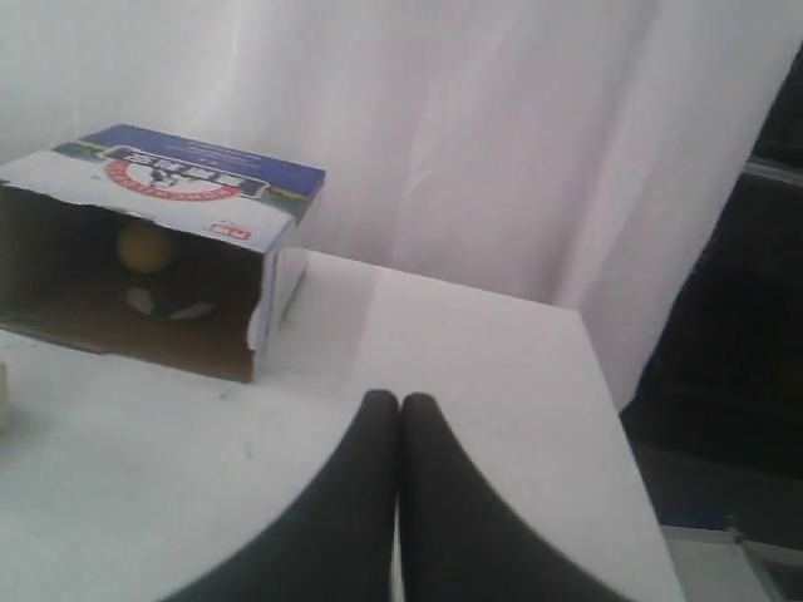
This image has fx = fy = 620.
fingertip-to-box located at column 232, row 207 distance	43.9 cm
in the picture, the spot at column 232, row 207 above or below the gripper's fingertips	above
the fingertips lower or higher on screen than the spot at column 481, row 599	higher
